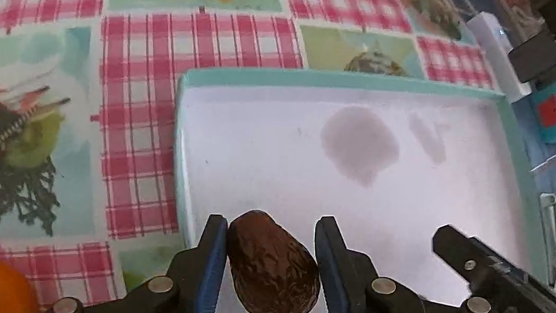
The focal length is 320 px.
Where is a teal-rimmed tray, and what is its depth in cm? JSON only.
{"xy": [368, 79], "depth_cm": 18.5}
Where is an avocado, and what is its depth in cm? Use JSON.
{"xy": [274, 278], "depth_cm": 9.7}
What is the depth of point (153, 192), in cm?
14.8
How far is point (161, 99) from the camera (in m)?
0.165
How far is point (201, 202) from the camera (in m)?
0.152
